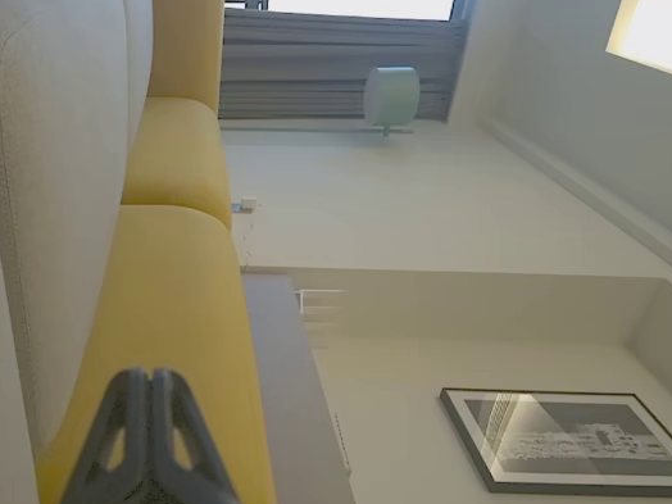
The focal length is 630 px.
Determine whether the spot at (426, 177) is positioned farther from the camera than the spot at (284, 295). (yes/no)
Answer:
yes
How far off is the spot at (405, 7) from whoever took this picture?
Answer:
The spot at (405, 7) appears at a camera distance of 4.08 m.
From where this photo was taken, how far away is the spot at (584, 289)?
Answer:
The range from the camera to the spot at (584, 289) is 2.43 m.
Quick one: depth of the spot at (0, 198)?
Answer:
The image puts the spot at (0, 198) at a depth of 0.58 m.
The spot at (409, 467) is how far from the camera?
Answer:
The distance from the camera to the spot at (409, 467) comes out to 1.77 m.
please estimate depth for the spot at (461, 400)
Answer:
The spot at (461, 400) sits 2.04 m from the camera.
